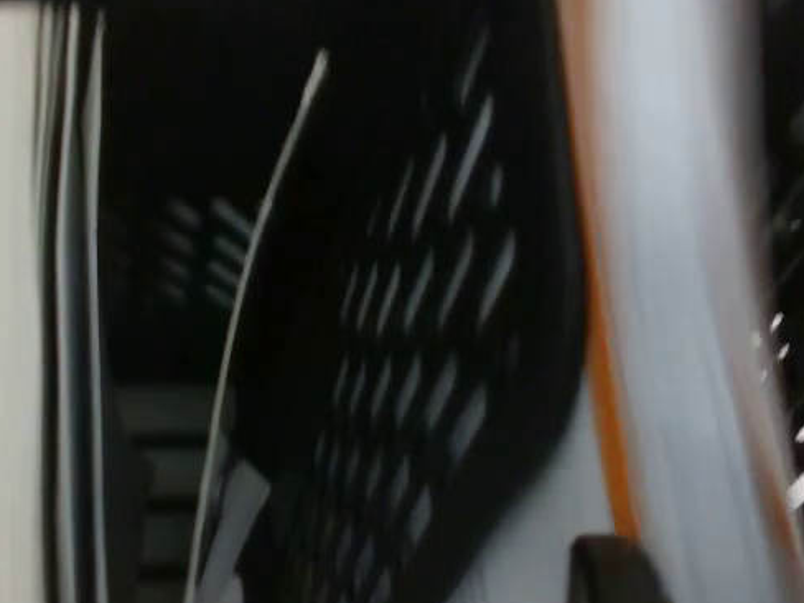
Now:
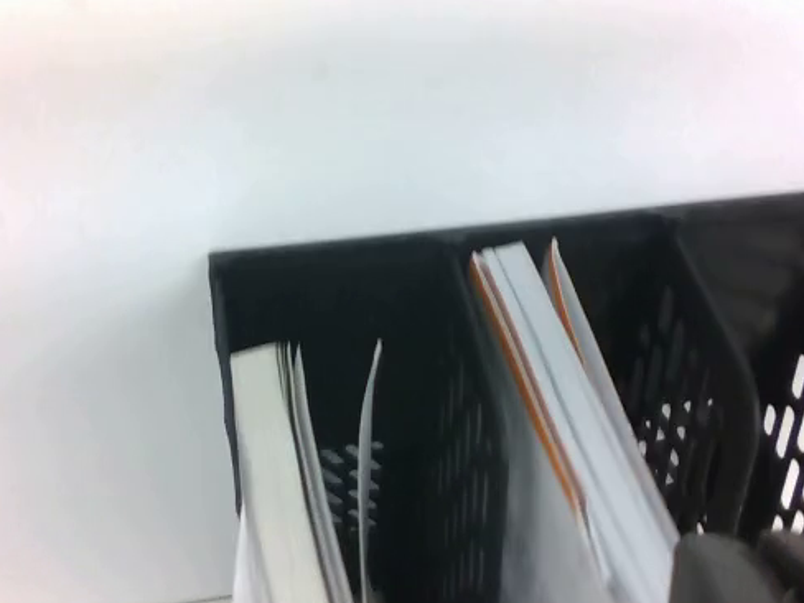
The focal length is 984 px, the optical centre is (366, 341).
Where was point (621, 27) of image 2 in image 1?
out of view
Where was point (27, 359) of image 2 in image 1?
out of view
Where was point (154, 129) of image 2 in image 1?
out of view
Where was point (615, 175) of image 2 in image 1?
out of view
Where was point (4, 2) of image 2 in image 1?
out of view
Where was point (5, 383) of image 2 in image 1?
out of view
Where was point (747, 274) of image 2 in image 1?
out of view
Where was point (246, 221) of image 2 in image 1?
out of view
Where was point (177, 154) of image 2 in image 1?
out of view
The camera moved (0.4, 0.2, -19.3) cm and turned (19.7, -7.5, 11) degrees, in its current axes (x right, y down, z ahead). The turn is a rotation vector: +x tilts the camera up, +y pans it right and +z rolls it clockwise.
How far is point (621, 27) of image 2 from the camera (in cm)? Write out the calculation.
Same point in image 1: out of view, so can't triangulate
Depth ≈ 30.2 cm
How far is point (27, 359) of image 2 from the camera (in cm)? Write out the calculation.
Same point in image 1: out of view, so can't triangulate
Depth ≈ 38.2 cm
